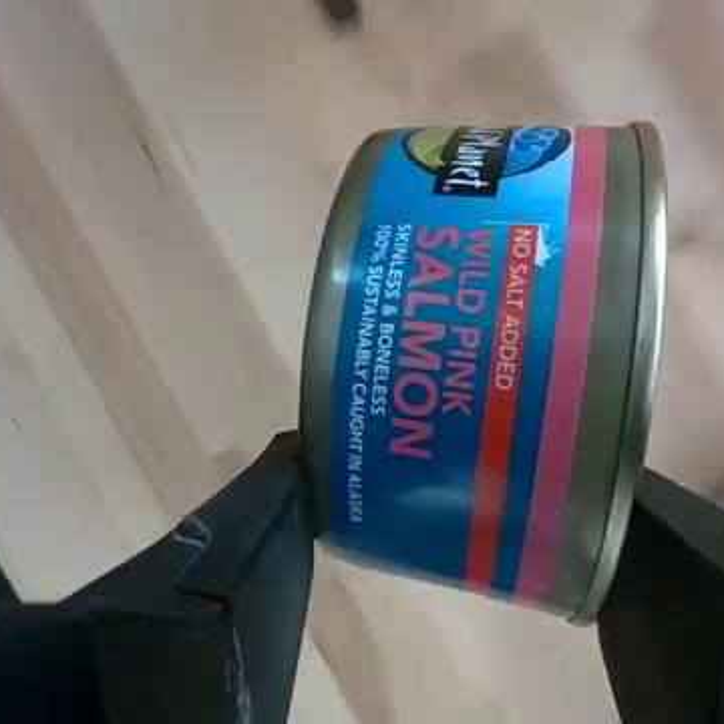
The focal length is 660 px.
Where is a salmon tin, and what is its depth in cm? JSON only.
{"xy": [485, 352], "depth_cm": 8.1}
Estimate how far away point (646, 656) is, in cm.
7.7
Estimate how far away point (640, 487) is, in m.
0.08
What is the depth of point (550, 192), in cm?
8.7
